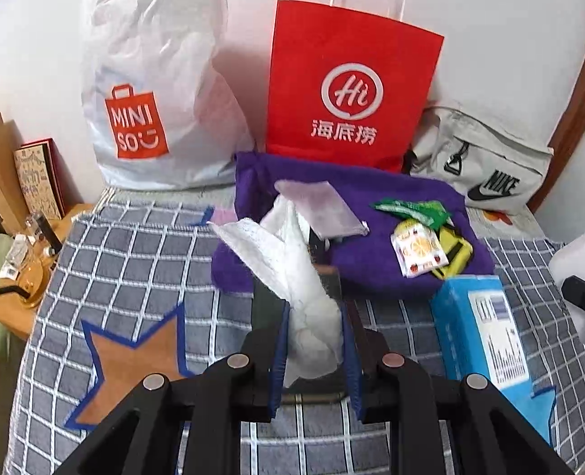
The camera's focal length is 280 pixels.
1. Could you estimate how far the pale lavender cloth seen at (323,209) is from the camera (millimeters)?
351 mm.
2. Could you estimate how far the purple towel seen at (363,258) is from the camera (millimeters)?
338 mm.
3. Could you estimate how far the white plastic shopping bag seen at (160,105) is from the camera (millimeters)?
261 mm.
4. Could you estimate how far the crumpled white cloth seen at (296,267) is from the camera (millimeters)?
125 mm.
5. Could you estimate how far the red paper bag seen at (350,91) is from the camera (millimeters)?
336 mm.
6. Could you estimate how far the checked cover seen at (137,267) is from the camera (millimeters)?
301 mm.
